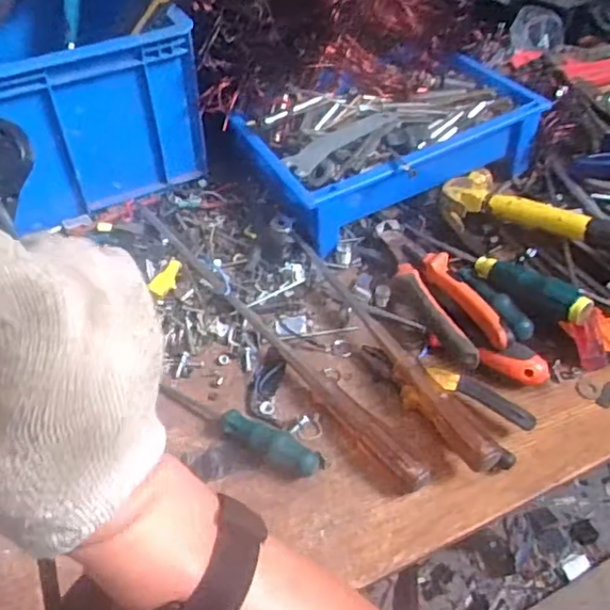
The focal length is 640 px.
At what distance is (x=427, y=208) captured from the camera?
709 millimetres

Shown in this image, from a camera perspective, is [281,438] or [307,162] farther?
[307,162]

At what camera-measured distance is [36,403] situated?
20.8 centimetres

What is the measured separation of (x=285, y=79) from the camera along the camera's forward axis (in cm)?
71.1

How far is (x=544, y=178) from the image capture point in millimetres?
716

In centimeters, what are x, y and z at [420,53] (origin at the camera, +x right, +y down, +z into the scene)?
(13.7, -29.8, 76.2)

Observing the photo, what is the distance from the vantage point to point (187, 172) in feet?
2.386

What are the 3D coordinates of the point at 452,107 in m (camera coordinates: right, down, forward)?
(0.164, -0.220, 0.712)

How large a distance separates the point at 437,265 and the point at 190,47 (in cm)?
32.0

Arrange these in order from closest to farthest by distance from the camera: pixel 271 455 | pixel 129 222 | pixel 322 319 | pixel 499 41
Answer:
pixel 271 455
pixel 322 319
pixel 129 222
pixel 499 41

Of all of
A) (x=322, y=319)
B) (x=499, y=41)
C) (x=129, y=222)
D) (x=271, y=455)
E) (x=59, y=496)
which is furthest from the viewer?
(x=499, y=41)

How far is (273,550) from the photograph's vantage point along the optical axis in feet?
0.977

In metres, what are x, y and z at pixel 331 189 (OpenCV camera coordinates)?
(0.025, -0.111, 0.614)

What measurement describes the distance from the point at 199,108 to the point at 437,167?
254 mm

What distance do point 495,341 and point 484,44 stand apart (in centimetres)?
54.4

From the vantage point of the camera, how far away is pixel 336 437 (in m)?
0.526

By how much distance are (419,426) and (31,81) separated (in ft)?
1.511

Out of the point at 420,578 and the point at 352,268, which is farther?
the point at 420,578

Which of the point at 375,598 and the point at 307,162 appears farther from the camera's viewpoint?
the point at 375,598

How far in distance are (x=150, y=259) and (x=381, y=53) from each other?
0.362 metres

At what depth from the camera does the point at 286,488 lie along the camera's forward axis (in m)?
0.494

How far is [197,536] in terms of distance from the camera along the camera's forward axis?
0.912 ft

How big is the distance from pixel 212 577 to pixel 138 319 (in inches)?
4.47
